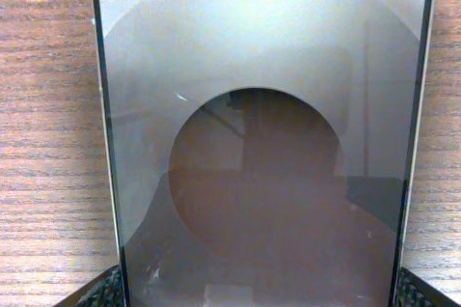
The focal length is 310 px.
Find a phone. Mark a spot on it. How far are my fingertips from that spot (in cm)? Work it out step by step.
Where the fingertips would meet: pixel (264, 285), depth: about 9.5 cm
Phone: pixel (261, 90), depth: about 7.8 cm
Ahead = object depth - fingertip depth = 7.8 - 9.5 = -1.7 cm
Right of the fingertips: about 0.0 cm
Down from the fingertips: about -5.5 cm
Distance = sqrt(ahead^2 + right^2 + down^2) = sqrt((-1.7)^2 + 0.0^2 + (-5.5)^2) = 5.8 cm
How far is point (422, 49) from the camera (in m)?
0.07
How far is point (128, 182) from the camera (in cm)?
8.4
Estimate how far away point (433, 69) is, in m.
0.08
